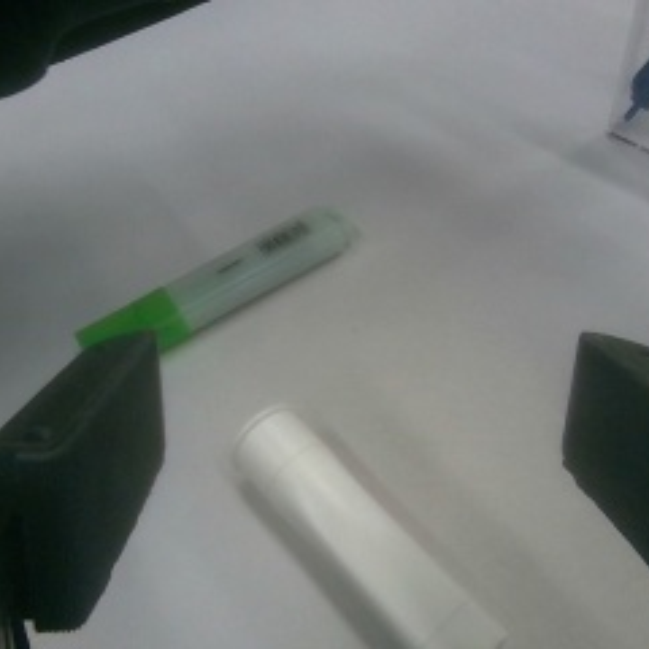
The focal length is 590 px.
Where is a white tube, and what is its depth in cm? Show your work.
Location: (361, 534)
Edges: (339, 569), (391, 518)
Size in pixels = √((391 - 339)² + (569 - 518)²) = 73 px
Physical size ≈ 1.9 cm
Depth = focal length × physical size / size in pixels = 590 × 1.9 / 73 = 15.4 cm
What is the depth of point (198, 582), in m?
0.17
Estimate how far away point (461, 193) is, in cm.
26.8
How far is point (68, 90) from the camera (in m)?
0.40
